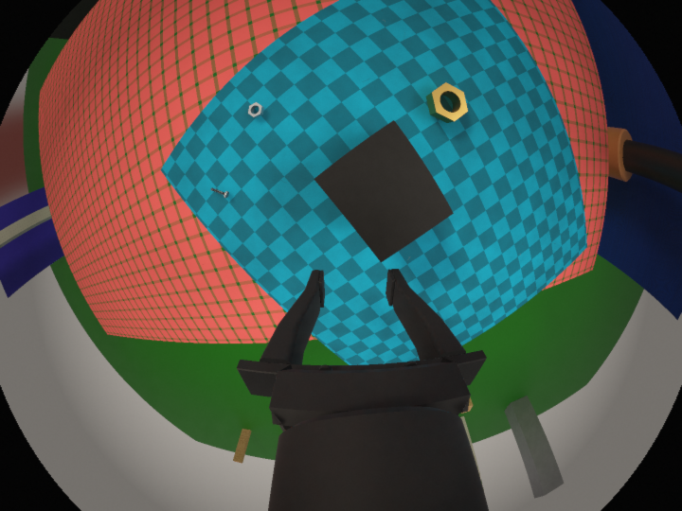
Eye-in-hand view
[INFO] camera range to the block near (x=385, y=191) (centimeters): 13
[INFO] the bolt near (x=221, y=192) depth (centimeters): 20
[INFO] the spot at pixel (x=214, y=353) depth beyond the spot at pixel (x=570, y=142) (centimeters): 131
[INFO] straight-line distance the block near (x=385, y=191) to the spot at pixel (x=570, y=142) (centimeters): 29
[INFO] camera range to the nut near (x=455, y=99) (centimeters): 15
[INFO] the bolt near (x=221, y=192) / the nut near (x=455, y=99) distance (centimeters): 24
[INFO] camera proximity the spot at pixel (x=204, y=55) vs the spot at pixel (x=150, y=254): spot at pixel (x=204, y=55)
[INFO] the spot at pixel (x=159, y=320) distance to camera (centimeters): 30
